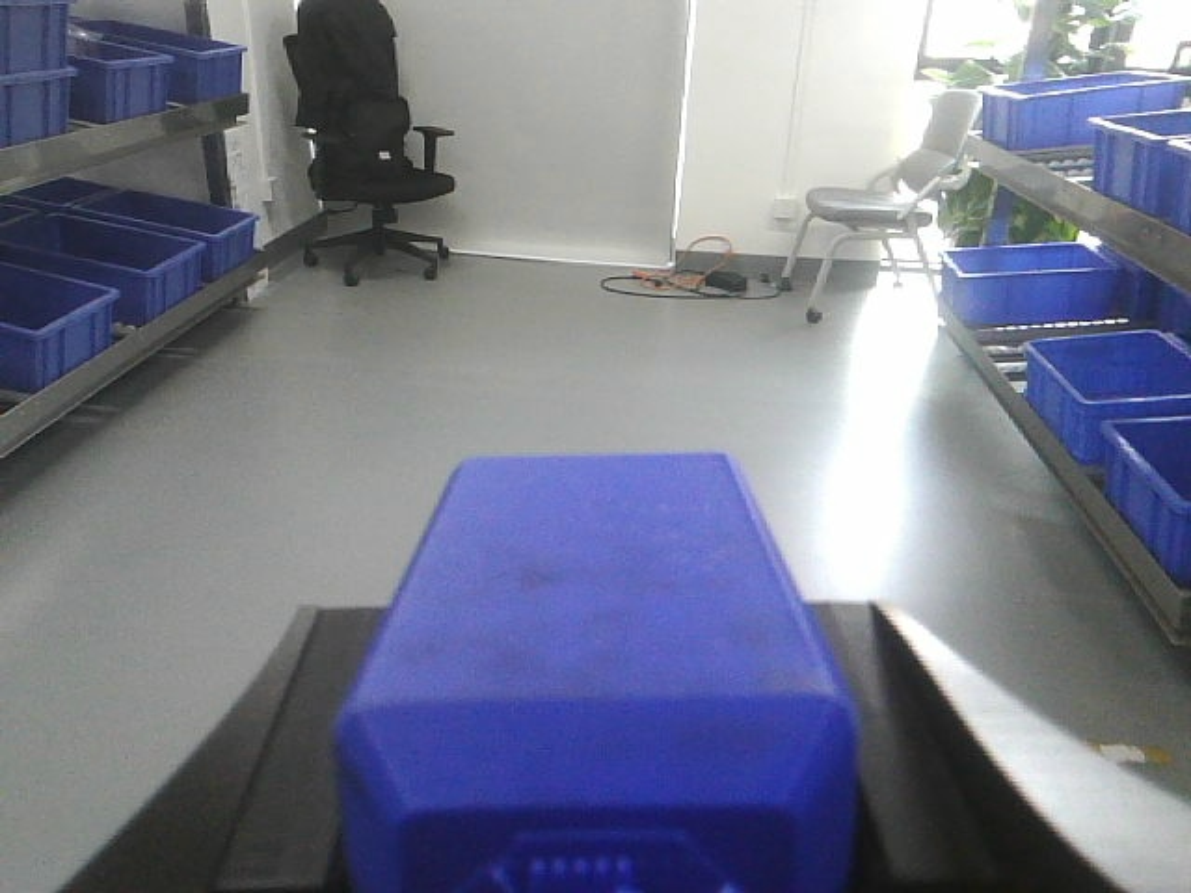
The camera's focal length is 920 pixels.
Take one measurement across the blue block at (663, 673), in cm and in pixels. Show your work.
Actual size ≈ 4.0 cm
Opposite edges: (360, 673), (838, 673)
Size in pixels = 838 - 360 = 478 px
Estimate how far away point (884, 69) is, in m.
3.473
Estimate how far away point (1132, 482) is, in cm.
172.1
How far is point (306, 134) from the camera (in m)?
3.640
